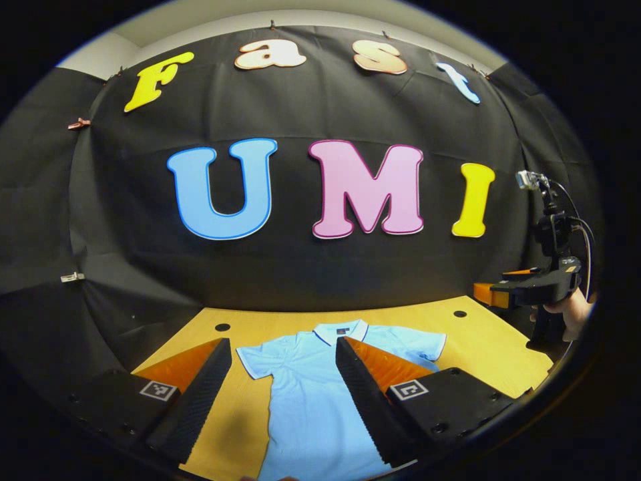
In this image, the depth of the black cloth wall at pixel (285, 268) is roughly 64.8 centimeters.
The z-distance from the camera to the spot at pixel (159, 282) is 60.5 centimeters.
The range from the camera to the small collar at pixel (342, 330) is 63.2 centimeters.
